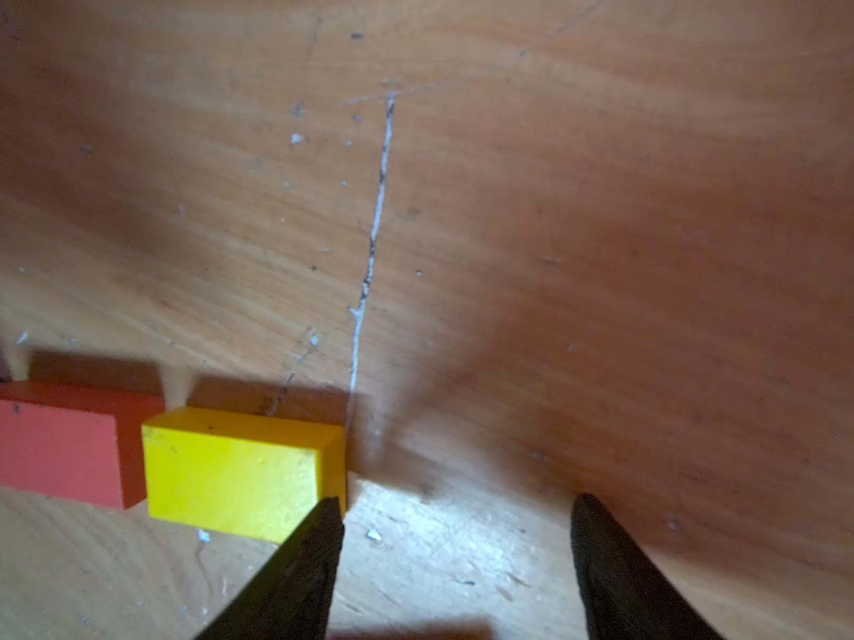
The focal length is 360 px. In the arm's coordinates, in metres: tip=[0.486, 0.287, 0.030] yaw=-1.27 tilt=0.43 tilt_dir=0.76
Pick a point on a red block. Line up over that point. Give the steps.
Red block: pixel (54, 436)
Spot straight below the gripper: (468, 495)
Error right in the image ≈ -0.134 m
Error up in the image ≈ 0.009 m
Image right, in the arm's axes = (cos(yaw), sin(yaw)) = (cos(-1.27), sin(-1.27)) = (0.296, -0.955)
Image up, in the arm's axes = (-sin(yaw), cos(yaw)) = (0.955, 0.296)
Move = error right × image right + error up × image up = -0.134 × (0.296, -0.955) + 0.009 × (0.955, 0.296) = (-0.031, 0.131) m
Target = tip + move = (0.486, 0.287) + (-0.031, 0.131) = (0.455, 0.418) m
Distance to move = √((-0.031)² + 0.131²) = 0.135 m
Already lined up (within 0.02 m)? 0.135 ≥ 0.02, so no
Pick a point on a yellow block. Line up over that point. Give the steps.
Yellow block: pixel (239, 474)
Spot straight below the gripper: (468, 495)
Error right in the image ≈ -0.062 m
Error up in the image ≈ 0.008 m
Image right, in the arm's axes = (cos(yaw), sin(yaw)) = (cos(-1.27), sin(-1.27)) = (0.296, -0.955)
Image up, in the arm's axes = (-sin(yaw), cos(yaw)) = (0.955, 0.296)
Move = error right × image right + error up × image up = -0.062 × (0.296, -0.955) + 0.008 × (0.955, 0.296) = (-0.011, 0.062) m
Target = tip + move = (0.486, 0.287) + (-0.011, 0.062) = (0.475, 0.349) m
Distance to move = √((-0.011)² + 0.062²) = 0.063 m
Already lined up (within 0.02 m)? 0.063 ≥ 0.02, so no
